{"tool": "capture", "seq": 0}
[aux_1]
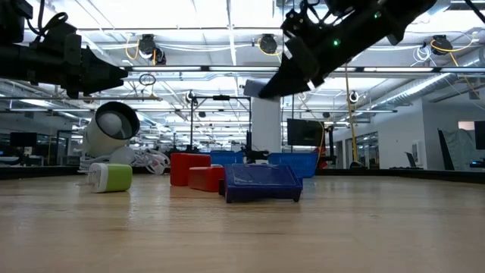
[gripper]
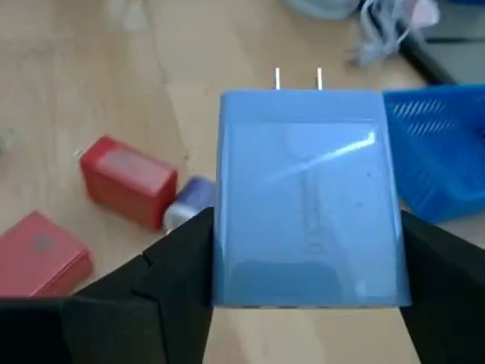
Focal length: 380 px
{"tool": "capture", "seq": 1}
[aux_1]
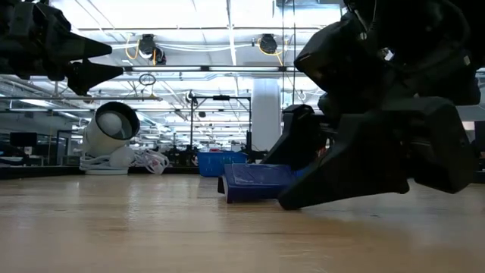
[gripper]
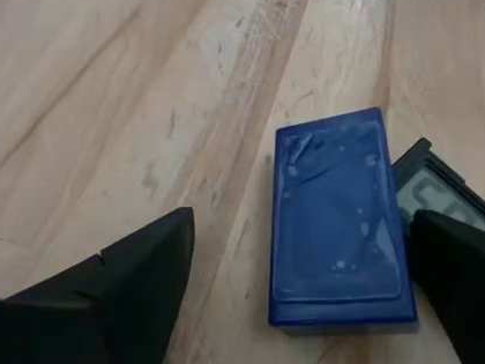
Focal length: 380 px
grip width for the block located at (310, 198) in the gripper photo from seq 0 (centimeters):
4.3
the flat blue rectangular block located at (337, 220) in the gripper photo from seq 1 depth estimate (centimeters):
9.7
